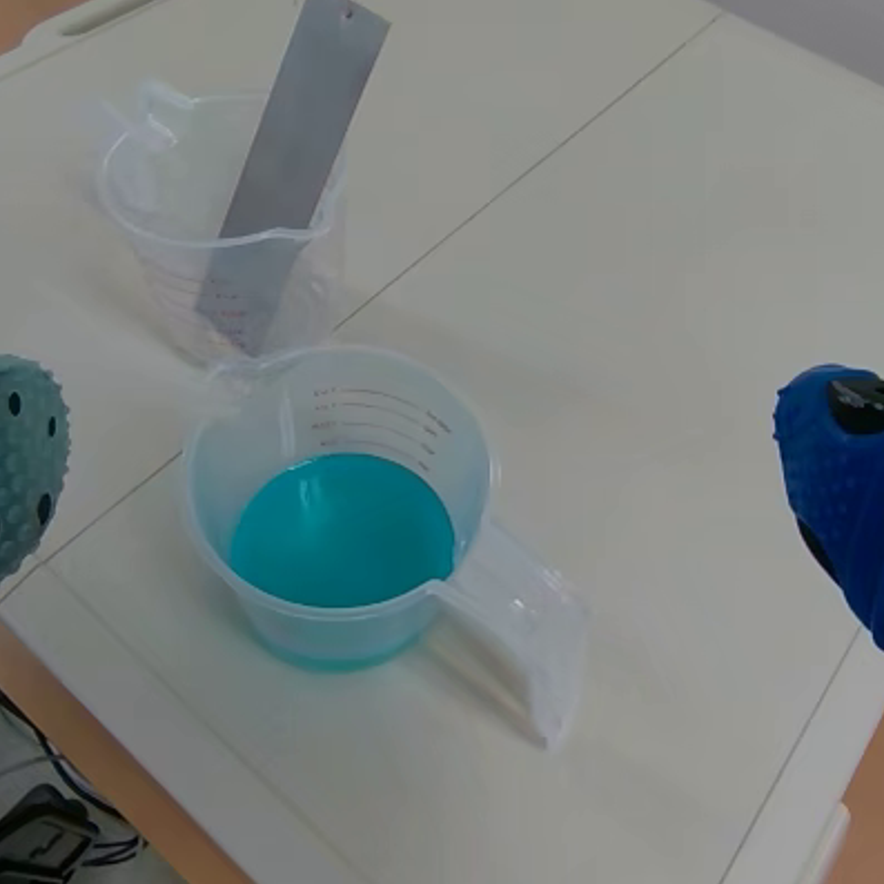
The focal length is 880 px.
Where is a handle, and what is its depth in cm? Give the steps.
Position in the image: (517, 604)
Endpoints: (496, 653), (574, 594)
Size in the image = sqrt((574 - 496)**2 + (653 - 594)**2) = 98 px
Real size ~ 3.0 cm
Depth = focal length * real size / size in the image = 880 * 3.0 / 98 = 26.9 cm
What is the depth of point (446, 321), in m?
0.406
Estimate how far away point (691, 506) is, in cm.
36.3
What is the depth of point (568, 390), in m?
0.391
